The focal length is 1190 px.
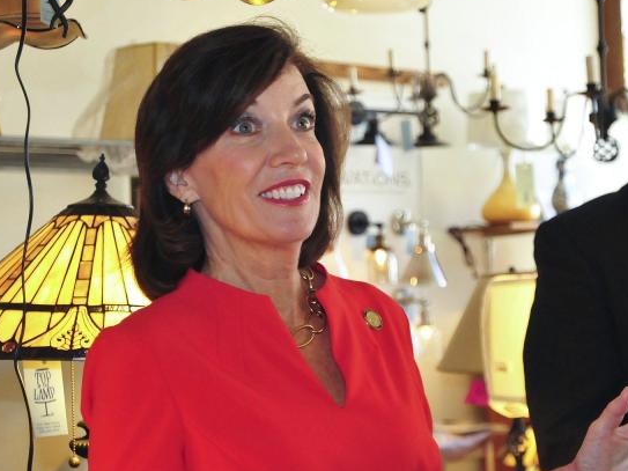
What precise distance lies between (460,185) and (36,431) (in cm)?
423

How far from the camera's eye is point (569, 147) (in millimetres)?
6258

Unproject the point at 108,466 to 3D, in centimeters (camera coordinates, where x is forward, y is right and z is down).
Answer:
(146, -25, 28)

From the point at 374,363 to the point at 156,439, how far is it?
382 millimetres

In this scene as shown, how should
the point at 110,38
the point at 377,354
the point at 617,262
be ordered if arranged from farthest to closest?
the point at 110,38
the point at 617,262
the point at 377,354

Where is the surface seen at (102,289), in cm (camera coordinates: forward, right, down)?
(186, -33, 9)

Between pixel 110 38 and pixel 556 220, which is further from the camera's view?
pixel 110 38

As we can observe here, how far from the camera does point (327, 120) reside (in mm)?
1849

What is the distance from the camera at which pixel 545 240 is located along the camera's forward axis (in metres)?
2.27

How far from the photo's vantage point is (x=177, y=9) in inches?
185

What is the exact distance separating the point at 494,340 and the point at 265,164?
173 cm

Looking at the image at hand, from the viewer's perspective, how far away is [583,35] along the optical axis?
648cm

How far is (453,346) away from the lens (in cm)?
387

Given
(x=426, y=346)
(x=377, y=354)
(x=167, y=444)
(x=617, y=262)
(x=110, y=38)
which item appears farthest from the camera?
(x=426, y=346)

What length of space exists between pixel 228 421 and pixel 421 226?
157 inches

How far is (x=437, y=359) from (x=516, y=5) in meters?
1.89

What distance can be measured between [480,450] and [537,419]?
3.37 metres

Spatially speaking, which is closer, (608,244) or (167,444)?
(167,444)

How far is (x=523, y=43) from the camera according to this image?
6163 mm

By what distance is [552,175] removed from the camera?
20.6 ft

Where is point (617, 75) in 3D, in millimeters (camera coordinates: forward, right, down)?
(6720, 1695, -893)

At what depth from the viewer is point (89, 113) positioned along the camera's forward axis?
3.65 metres
